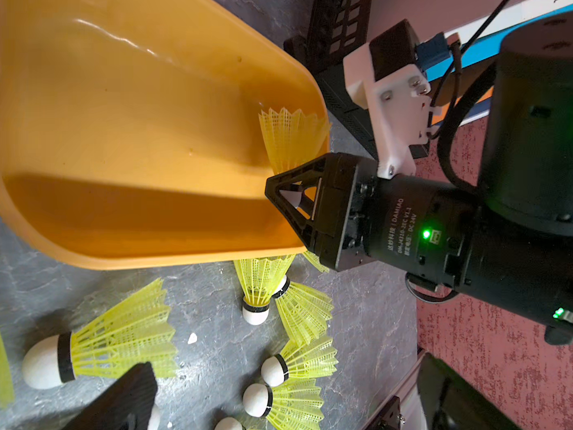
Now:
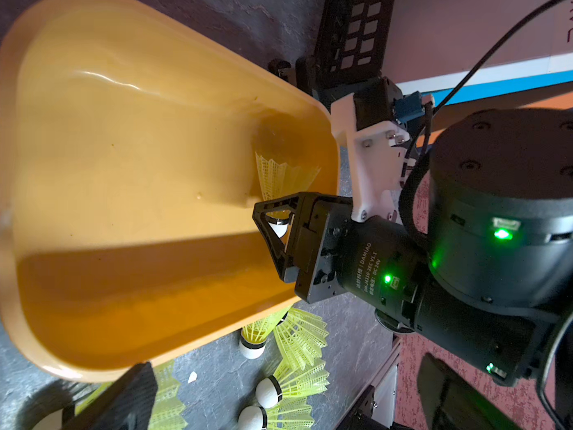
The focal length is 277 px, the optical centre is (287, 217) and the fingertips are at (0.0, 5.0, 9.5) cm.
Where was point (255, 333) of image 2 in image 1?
[256, 295]
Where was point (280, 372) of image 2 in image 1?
[287, 351]
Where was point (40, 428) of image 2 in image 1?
[37, 349]
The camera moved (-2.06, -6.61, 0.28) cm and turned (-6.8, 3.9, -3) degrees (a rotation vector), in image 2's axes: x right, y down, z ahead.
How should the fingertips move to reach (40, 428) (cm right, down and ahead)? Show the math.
In image 1: (37, 349)
Lens distortion: small
Without the rotation = (37, 349) rotated by (6.8, -3.9, 3) degrees = (8, 304)
Disparity in y = 304 − 428 = -124 px
Pixels from centre = 304 − 217 = 87 px
Depth = (focal length × move down − pixels from centre × move ahead) / disparity = (277 × (-6.61) − 87 × 0.28) / (-124) = (-1830.97 − 24.36) / (-124) = -1855.33 / (-124) = 15.0 cm
Right of the camera ≈ -13.4 cm
Down from the camera ≈ 10.8 cm
From the fingertips = (right, down, depth) − fingertips = (-13.4, 10.8, 15.0) − (0.0, 5.0, 9.5) = (-13.4, 5.8, 5.5) cm
Would closing now pinch that exact spot? no
